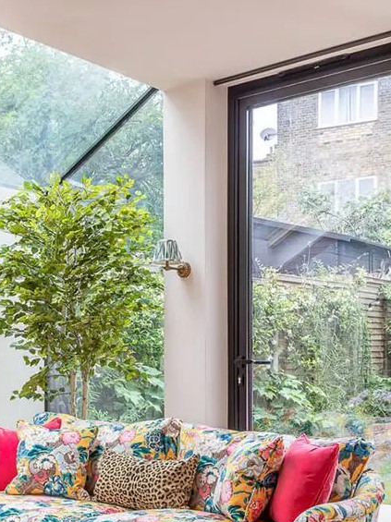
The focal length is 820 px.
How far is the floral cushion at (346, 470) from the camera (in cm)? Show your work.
Edge pixels: (344, 438), (344, 500)
Actual size ≈ 25.6 cm
Apparent size = 500 - 438 = 62 px
Distance from the camera = focal length * actual size / apparent size = 820 * 25.6 / 62 = 338.6 cm
